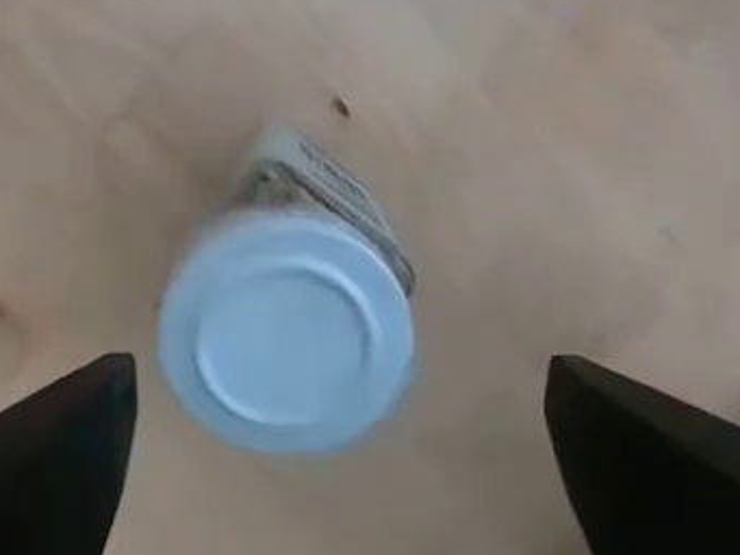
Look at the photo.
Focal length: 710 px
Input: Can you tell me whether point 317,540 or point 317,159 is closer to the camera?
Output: point 317,159
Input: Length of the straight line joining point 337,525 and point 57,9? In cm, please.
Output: 19.8
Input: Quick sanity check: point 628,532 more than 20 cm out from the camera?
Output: No.
